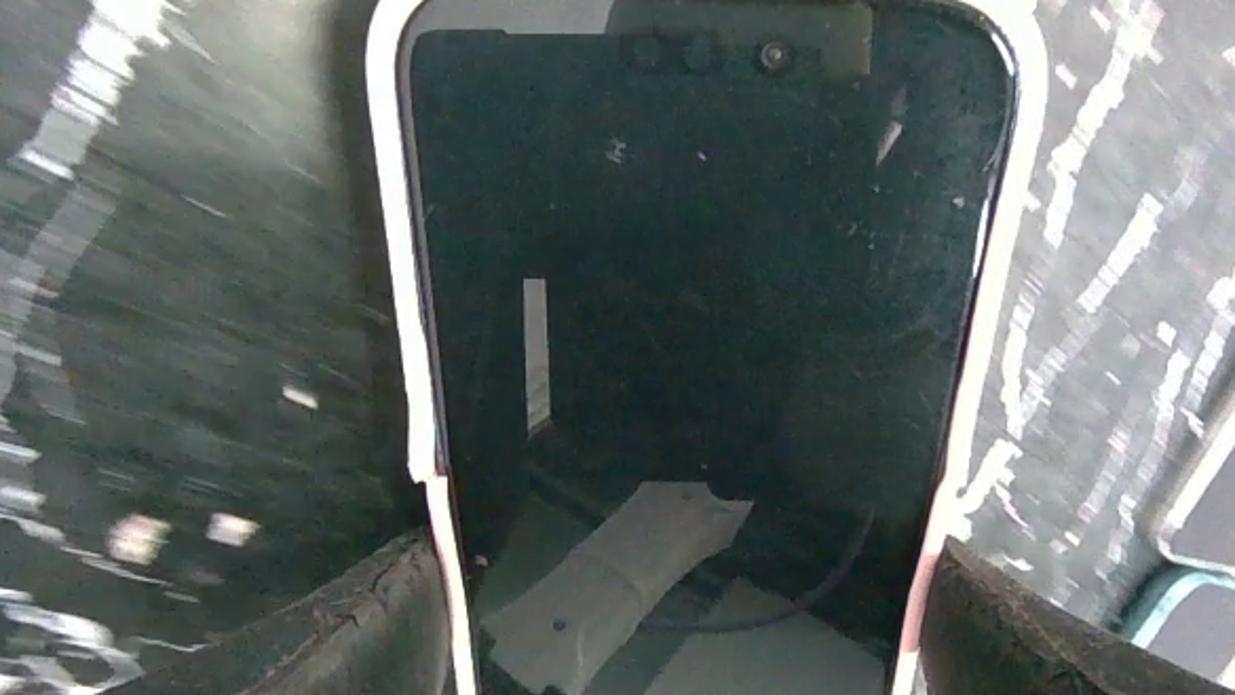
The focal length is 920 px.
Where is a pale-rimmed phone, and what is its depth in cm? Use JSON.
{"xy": [706, 132], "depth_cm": 10.7}
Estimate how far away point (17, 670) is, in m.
0.126
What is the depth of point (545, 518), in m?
0.132
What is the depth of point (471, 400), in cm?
12.2
